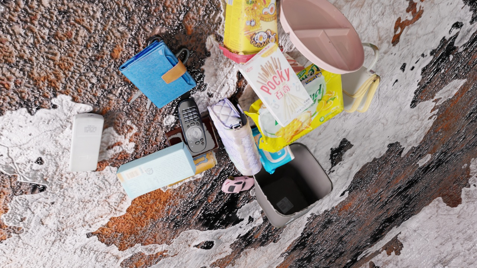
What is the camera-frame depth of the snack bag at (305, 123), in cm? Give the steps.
Edges: (258, 129), (341, 76)
Actual span parallel to the image plane ≈ 23.2 cm
Span in pixels = sqrt((341 - 258)^2 + (129 - 76)^2) = 98 px
Focal length ≈ 340 px
Distance from the camera = focal length * actual span / span in pixels = 340 * 23.2 / 98 = 80.5 cm
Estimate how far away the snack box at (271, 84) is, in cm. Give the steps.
Edges: (255, 54), (299, 114)
Actual span parallel to the image plane ≈ 15.1 cm
Span in pixels = sqrt((299 - 255)^2 + (114 - 54)^2) = 74 px
Distance from the camera = focal length * actual span / span in pixels = 340 * 15.1 / 74 = 69.4 cm
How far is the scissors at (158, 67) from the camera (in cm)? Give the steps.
Edges: (149, 38), (195, 86)
Actual span parallel to the image plane ≈ 13.9 cm
Span in pixels = sqrt((195 - 149)^2 + (86 - 38)^2) = 66 px
Distance from the camera = focal length * actual span / span in pixels = 340 * 13.9 / 66 = 71.6 cm
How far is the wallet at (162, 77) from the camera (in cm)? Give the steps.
Edges: (140, 51), (175, 99)
Actual span parallel to the image plane ≈ 12.2 cm
Span in pixels = sqrt((175 - 140)^2 + (99 - 51)^2) = 59 px
Distance from the camera = focal length * actual span / span in pixels = 340 * 12.2 / 59 = 70.3 cm
